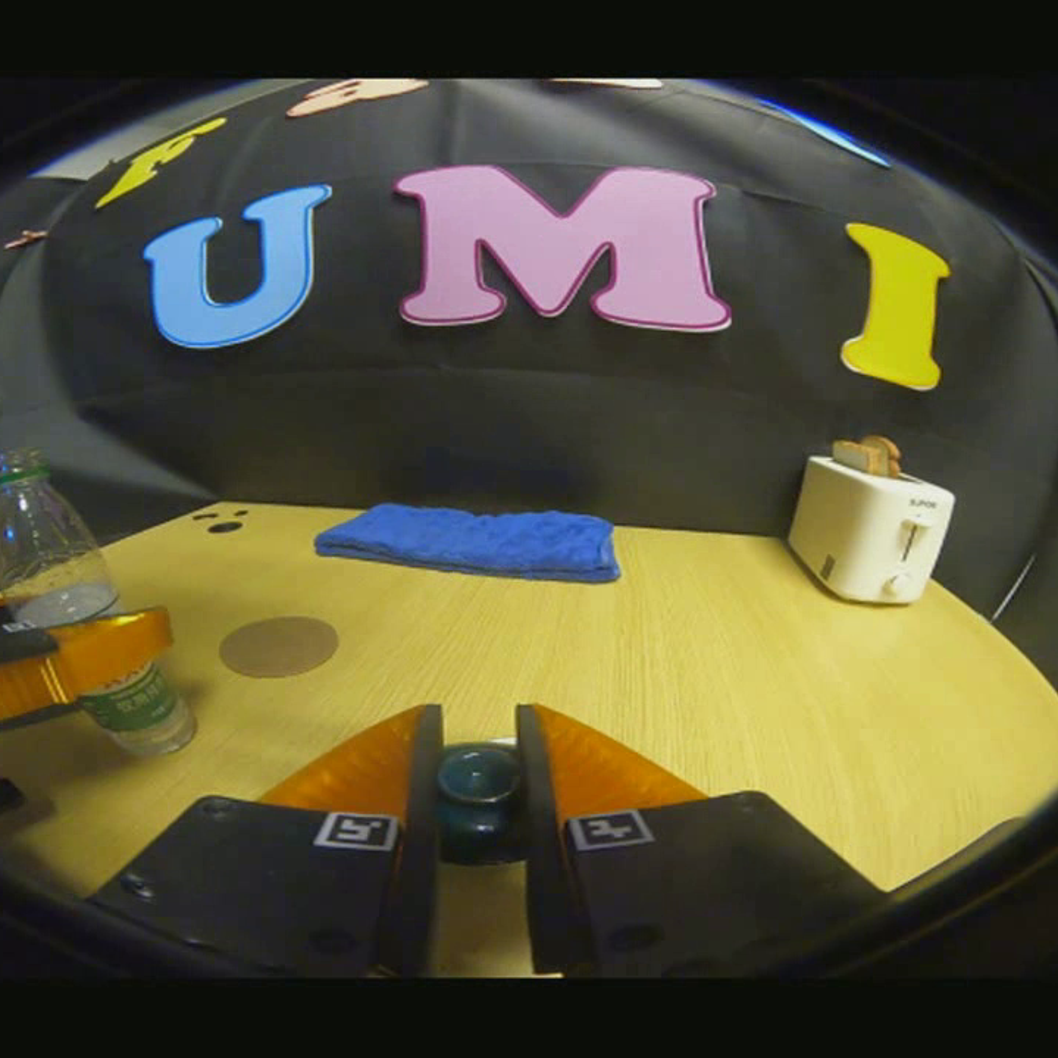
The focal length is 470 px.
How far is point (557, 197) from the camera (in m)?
0.410
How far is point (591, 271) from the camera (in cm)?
45.7
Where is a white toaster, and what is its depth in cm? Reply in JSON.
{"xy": [867, 545], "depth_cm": 37.3}
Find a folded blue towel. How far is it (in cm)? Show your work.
Position in the image: (469, 540)
Opposite edges: (323, 533), (613, 550)
Size in the image = sqrt((613 - 323)^2 + (550 - 533)^2) = 290 px
Physical size ≈ 36.6 cm
Distance from the camera = focal length * physical size / size in the image = 470 * 36.6 / 290 = 59.3 cm
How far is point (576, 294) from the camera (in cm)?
47.8
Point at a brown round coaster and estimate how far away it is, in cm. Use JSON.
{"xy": [276, 645], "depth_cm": 37.1}
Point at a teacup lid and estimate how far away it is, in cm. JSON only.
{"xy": [479, 786], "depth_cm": 10.4}
